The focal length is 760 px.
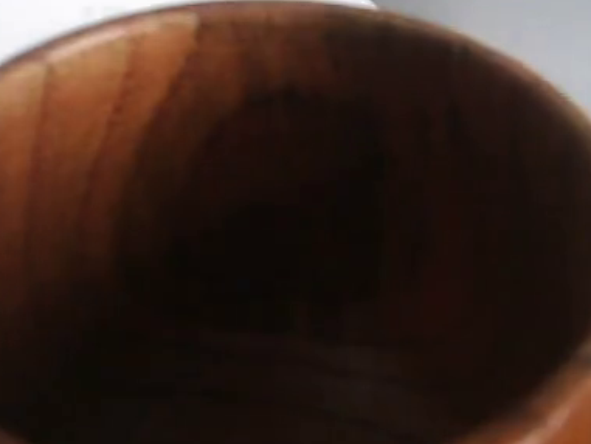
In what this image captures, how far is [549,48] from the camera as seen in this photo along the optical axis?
45.5cm

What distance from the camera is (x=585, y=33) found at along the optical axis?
0.438m

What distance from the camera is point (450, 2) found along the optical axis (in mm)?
467

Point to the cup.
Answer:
(252, 298)

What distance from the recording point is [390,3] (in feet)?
1.607
